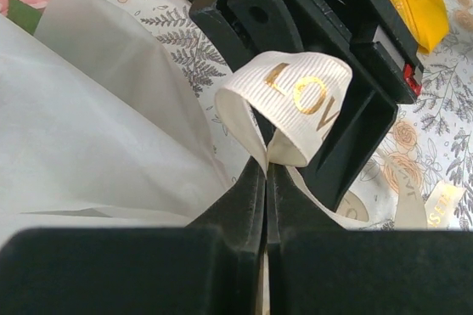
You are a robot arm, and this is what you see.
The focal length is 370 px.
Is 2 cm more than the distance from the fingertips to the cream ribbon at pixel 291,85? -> no
